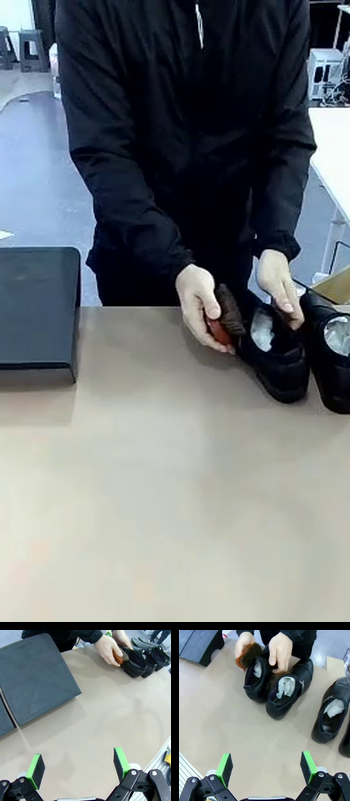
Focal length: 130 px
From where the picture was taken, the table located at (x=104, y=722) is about eighteen inches away.
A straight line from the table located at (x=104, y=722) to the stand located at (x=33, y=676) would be eleven inches long.
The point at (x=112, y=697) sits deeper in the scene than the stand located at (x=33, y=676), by seven inches.
